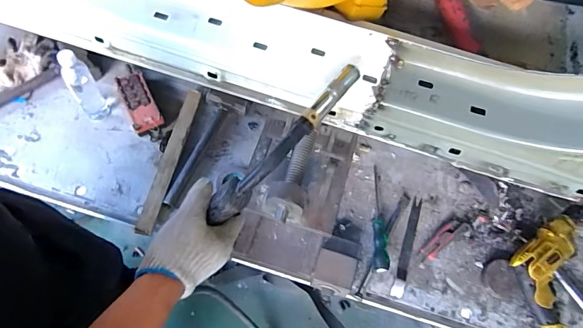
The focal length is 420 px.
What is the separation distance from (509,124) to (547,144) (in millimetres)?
50

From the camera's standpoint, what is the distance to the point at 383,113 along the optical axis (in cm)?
56.4

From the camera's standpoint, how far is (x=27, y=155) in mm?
963

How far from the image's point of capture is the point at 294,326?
132.8 cm

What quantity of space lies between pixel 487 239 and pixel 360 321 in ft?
1.882

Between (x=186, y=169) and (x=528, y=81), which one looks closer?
(x=528, y=81)

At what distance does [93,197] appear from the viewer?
36.89 inches

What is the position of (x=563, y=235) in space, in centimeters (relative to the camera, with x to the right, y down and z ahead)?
(56.8, 15.0, 86.7)

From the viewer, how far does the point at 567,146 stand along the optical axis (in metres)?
0.513

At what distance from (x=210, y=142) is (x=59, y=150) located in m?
0.351

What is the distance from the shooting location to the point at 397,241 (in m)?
0.934

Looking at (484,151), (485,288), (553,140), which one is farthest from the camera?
(485,288)

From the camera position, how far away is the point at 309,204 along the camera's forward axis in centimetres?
69.5

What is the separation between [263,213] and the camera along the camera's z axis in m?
0.684

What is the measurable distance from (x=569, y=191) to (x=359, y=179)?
464 mm

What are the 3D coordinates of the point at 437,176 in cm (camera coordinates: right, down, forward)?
(35.7, 3.0, 101.5)

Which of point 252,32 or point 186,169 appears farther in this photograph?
point 186,169

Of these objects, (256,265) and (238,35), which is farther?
(256,265)

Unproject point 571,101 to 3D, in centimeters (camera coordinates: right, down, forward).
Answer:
(34.5, -7.7, 51.3)

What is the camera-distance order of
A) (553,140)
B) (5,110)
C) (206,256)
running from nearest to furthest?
(206,256)
(553,140)
(5,110)

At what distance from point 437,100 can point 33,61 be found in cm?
98.2

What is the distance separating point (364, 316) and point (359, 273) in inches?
21.57

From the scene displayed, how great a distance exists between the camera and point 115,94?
3.470 feet
